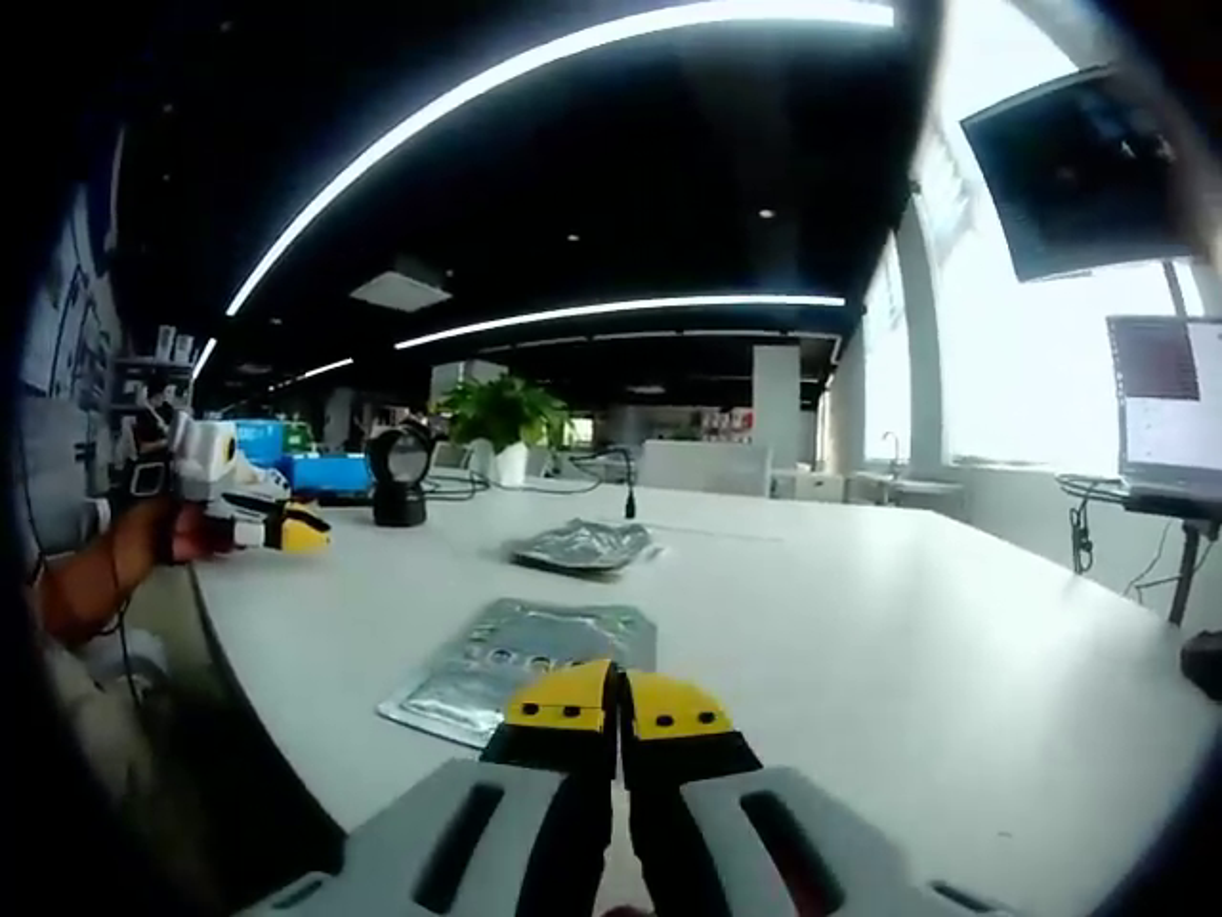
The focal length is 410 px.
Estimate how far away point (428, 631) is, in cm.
21.7
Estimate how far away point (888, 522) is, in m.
0.700
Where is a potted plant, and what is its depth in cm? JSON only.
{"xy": [503, 411], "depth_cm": 101.0}
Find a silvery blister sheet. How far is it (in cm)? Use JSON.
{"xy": [583, 545], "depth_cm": 42.0}
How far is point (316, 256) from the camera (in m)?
2.669
